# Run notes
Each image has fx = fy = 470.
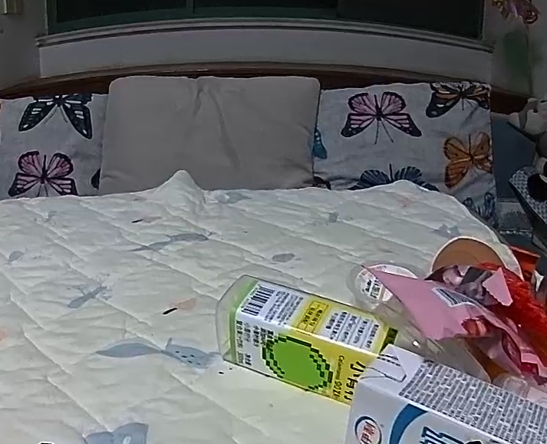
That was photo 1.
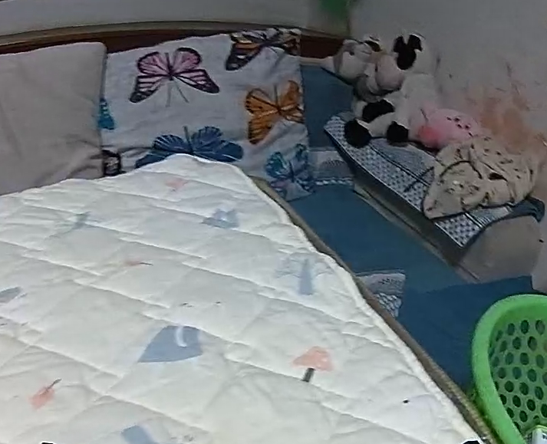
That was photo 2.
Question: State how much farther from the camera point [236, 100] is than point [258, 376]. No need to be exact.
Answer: 90 centimeters

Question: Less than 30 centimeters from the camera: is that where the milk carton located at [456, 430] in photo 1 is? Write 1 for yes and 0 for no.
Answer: 1

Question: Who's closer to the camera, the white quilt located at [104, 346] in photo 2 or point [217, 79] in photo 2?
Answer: the white quilt located at [104, 346] in photo 2

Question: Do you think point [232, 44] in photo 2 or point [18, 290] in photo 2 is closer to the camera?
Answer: point [18, 290] in photo 2

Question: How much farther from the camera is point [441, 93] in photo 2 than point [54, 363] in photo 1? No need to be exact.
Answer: 103 centimeters

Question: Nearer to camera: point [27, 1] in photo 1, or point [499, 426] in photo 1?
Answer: point [499, 426] in photo 1

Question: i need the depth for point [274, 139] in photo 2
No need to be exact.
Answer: 126 centimeters

